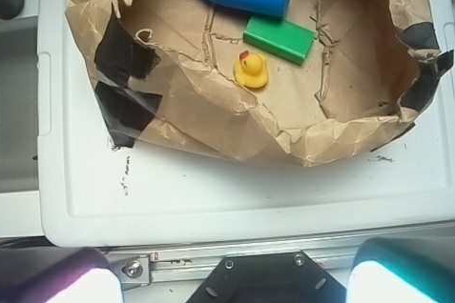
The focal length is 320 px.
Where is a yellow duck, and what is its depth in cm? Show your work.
Position in the image: (251, 72)
Opposite edges: (251, 53), (251, 87)
Apparent span = 87 - 53 = 34 px
True span ≈ 3.0 cm
Depth = focal length · true span / apparent span = 320 · 3.0 / 34 = 28.2 cm
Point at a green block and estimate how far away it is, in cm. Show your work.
Position in the image: (284, 39)
Opposite edges: (248, 24), (308, 49)
Apparent span = √((308 - 248)² + (49 - 24)²) = 65 px
True span ≈ 6.0 cm
Depth = focal length · true span / apparent span = 320 · 6.0 / 65 = 29.5 cm
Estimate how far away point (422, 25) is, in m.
0.192
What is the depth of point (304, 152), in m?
0.183
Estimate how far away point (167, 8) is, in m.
0.305
